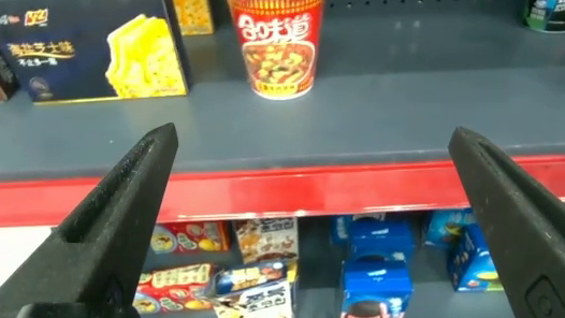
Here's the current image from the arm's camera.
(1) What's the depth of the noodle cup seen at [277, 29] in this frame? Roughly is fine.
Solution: 29 centimetres from the camera.
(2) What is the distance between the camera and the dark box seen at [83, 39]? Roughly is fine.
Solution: I'd say 31 centimetres.
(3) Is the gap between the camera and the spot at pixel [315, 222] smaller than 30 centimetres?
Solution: no
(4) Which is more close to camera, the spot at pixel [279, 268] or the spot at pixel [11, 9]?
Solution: The spot at pixel [11, 9] is the nearer one.
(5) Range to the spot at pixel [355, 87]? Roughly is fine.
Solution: I'd say 36 centimetres.
